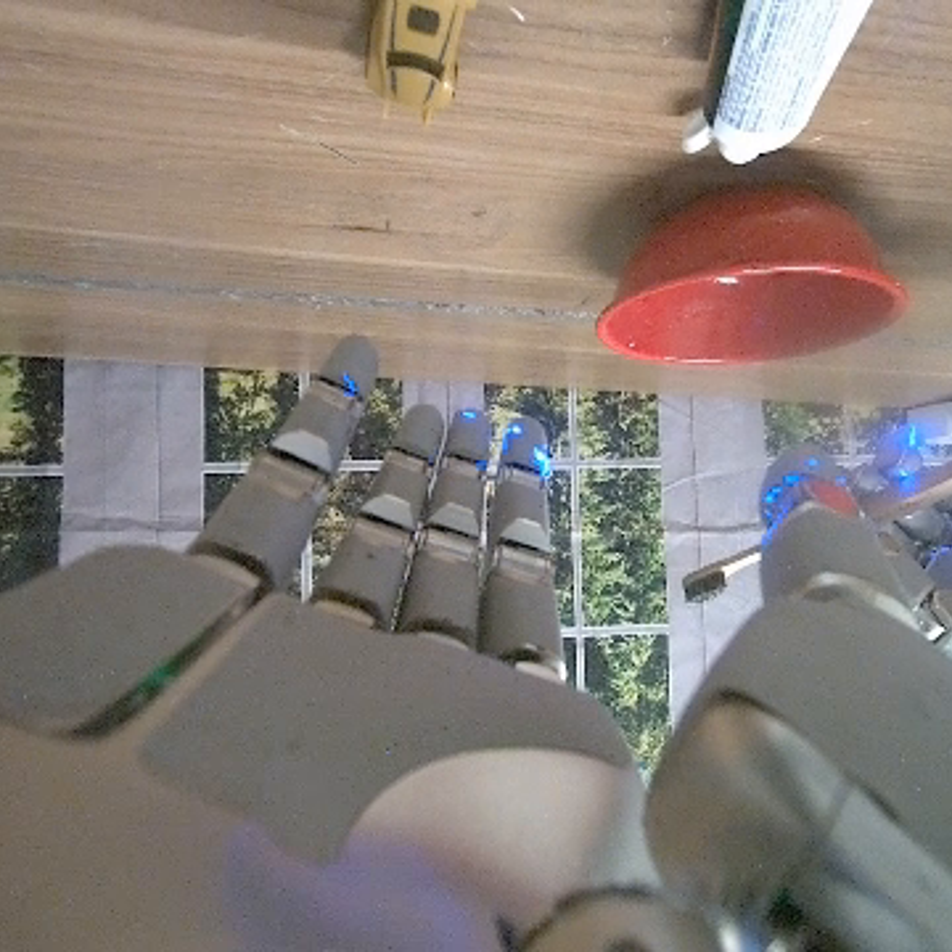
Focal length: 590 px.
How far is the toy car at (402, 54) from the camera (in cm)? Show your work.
Real span ~ 2.9 cm
Edges: (369, 50), (455, 61)
Apparent span = sqrt((455 - 369)**2 + (61 - 50)**2) = 87 px
Depth = focal length * real span / apparent span = 590 * 2.9 / 87 = 19.7 cm
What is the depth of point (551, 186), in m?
0.304
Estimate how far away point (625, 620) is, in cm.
75.7
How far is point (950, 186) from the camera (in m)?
0.296
